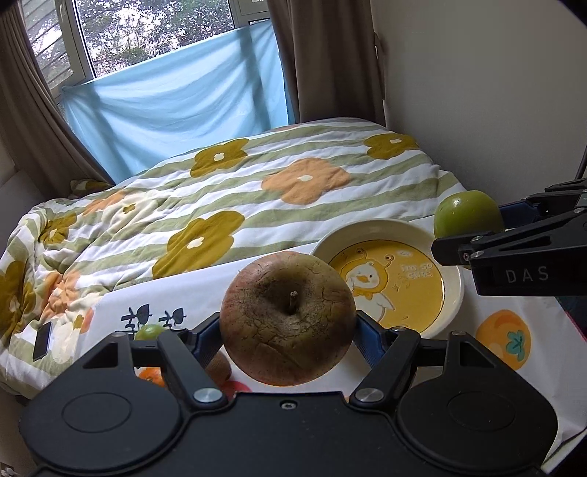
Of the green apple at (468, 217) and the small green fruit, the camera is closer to the green apple.
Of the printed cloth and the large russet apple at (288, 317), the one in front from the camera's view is the large russet apple.
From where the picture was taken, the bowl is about 0.284m away.
